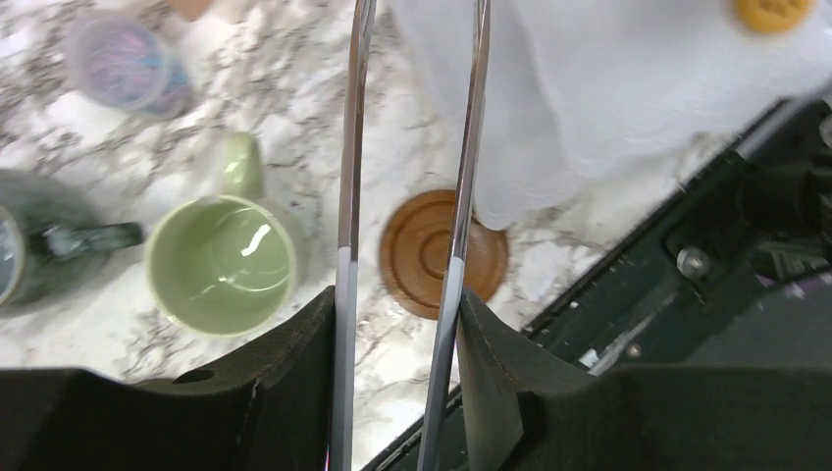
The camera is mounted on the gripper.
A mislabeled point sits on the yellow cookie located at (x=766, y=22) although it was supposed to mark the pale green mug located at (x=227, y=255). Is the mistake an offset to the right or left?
right
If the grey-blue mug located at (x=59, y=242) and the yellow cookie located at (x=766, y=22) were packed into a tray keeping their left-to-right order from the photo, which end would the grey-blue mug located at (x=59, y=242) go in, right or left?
left
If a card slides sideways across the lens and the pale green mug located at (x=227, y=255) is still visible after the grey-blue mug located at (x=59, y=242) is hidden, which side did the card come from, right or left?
left
